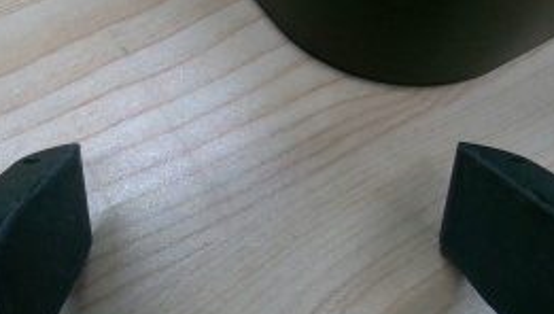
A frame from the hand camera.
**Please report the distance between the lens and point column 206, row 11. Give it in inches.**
5.1

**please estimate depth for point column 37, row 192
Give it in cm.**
6.9

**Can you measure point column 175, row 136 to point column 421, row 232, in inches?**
2.4

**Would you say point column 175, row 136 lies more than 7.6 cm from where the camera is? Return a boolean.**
True

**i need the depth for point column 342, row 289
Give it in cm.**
9.7

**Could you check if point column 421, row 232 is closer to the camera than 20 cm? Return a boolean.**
True

